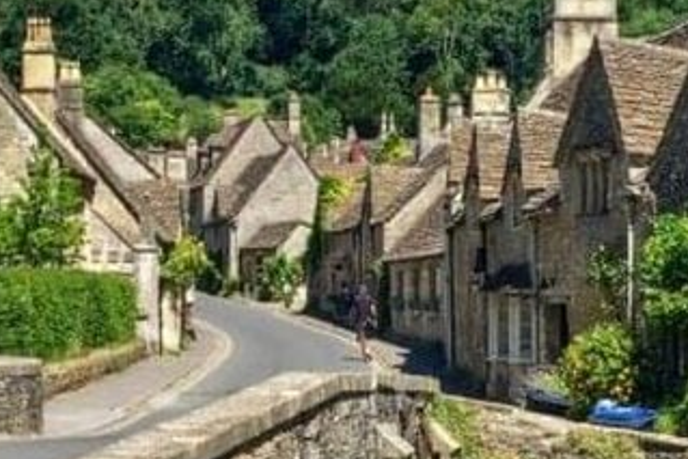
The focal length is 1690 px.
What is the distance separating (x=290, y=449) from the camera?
58.3 feet

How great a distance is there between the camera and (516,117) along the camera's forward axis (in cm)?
4195

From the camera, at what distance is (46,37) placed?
53.6m

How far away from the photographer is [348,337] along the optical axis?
201ft

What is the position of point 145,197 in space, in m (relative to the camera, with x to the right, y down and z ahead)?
(-7.20, -1.17, 61.42)

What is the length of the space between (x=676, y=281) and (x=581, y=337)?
358 centimetres

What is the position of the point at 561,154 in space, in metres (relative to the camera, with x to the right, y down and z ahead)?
(4.88, -1.69, 37.82)

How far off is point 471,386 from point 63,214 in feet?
38.2

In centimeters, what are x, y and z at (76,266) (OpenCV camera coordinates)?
(-713, 98, 4514)

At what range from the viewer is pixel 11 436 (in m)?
27.3

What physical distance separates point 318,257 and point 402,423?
5543cm

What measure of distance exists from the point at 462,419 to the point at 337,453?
268 inches

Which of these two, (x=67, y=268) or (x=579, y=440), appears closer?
(x=579, y=440)

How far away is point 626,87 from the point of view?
1411 inches

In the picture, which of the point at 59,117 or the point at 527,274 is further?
the point at 59,117

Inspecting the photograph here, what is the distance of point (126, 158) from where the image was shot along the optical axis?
70601mm

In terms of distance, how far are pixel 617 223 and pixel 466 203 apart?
1237 cm

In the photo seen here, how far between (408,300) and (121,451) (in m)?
47.1

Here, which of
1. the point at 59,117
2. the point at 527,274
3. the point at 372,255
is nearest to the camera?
the point at 527,274

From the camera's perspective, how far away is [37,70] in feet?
174

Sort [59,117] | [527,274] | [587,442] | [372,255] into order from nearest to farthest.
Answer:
[587,442] → [527,274] → [59,117] → [372,255]

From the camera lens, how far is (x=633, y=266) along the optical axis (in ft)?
111

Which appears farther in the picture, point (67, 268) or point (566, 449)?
point (67, 268)
